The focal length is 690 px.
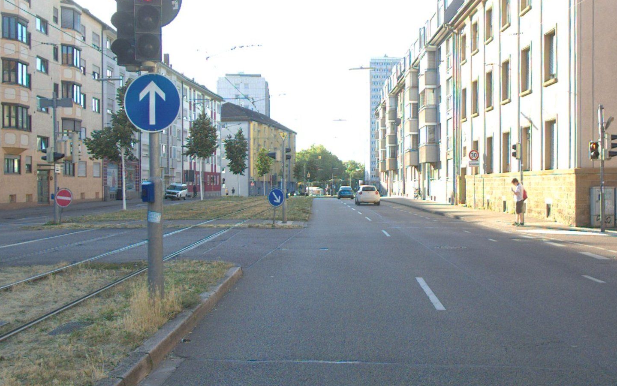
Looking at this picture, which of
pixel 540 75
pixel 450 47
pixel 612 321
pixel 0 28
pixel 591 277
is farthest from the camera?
pixel 450 47

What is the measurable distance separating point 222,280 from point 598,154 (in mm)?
17007

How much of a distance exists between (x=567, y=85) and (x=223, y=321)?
2144cm

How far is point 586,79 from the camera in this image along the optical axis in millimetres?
24774

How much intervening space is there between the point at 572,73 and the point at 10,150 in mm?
35782

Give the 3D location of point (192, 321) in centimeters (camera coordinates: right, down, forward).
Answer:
(-122, 128, 732)

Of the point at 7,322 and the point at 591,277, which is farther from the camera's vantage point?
the point at 591,277

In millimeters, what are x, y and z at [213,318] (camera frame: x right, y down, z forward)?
(-1067, 1346, 7856)

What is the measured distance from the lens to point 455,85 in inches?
1809

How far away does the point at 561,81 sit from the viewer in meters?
26.3

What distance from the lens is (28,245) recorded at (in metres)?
17.3

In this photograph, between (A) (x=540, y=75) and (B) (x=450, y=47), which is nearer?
(A) (x=540, y=75)

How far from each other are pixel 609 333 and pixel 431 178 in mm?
49846

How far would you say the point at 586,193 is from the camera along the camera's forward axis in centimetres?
2469

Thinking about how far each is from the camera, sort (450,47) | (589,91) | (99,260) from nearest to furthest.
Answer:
(99,260) < (589,91) < (450,47)

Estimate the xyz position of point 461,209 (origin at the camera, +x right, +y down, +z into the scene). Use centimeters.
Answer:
(862, 87, 3879)

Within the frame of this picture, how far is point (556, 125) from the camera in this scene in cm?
2711

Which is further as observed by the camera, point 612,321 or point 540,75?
point 540,75

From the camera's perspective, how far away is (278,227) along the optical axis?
24084 millimetres

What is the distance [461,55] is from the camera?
44.5 meters

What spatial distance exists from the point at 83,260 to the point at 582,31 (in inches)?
770

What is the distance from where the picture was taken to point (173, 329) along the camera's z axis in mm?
6758

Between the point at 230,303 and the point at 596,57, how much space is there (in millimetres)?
20457
